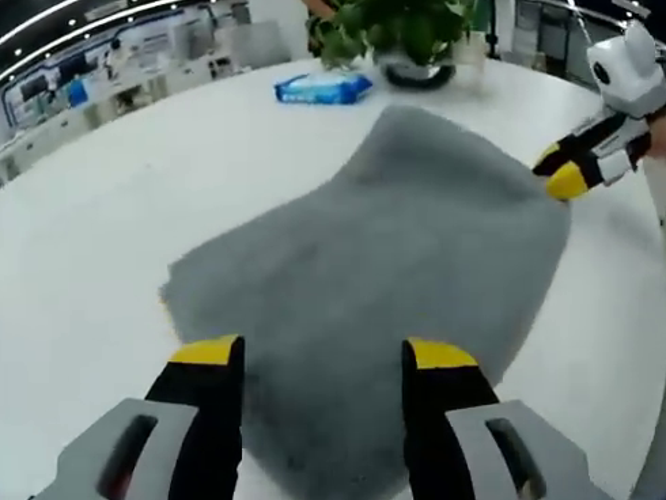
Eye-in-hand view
Input: In terms of distance to the camera, which is greater: the point at (192, 366) or the point at (496, 110)? Tell me briefly.
Output: The farther one is the point at (496, 110).
Input: distance from camera to the point at (362, 207)? Tell me briefly.
Output: Looks like 21.0 centimetres.
Input: Distance of the point at (135, 64) from the lens? Tell me briefly.
Output: Its depth is about 202.0 centimetres.
Input: Range to the point at (250, 332)? Tell me briefly.
Output: I'd estimate 14.1 centimetres.
